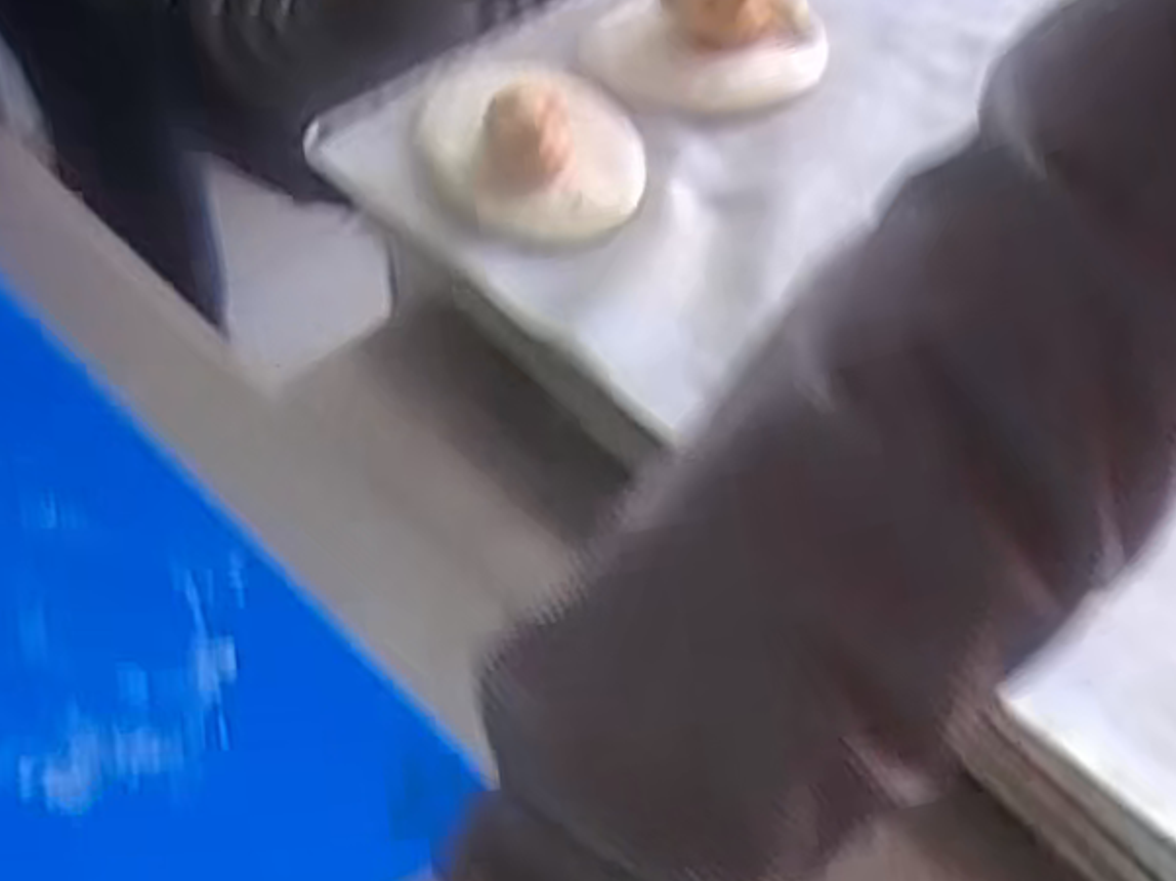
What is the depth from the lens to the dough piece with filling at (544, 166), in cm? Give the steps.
Edges: (417, 154), (646, 156)
True span parallel to the image plane: about 9.8 cm
Span in the image = sqrt((646 - 417)^2 + (156 - 154)^2) = 229 px
Focal length: about 1480 px
Distance from the camera = focal length * true span / span in the image = 1480 * 9.8 / 229 = 63.3 cm
